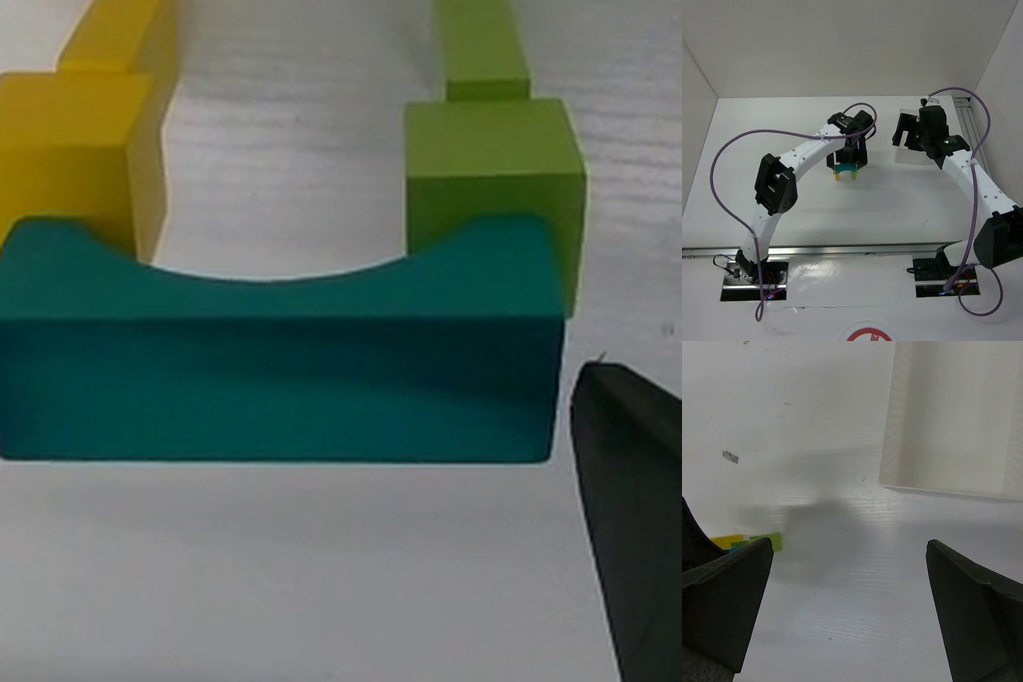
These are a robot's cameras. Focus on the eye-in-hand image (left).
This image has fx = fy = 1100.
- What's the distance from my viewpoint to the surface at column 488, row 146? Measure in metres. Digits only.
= 0.155
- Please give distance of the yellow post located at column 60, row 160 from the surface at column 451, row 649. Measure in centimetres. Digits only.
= 21.9
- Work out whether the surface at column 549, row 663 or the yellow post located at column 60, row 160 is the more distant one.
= surface at column 549, row 663
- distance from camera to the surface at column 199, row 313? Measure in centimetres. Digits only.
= 13.6
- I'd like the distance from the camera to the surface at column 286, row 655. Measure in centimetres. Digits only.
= 32.9
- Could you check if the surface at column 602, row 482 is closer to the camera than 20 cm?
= yes
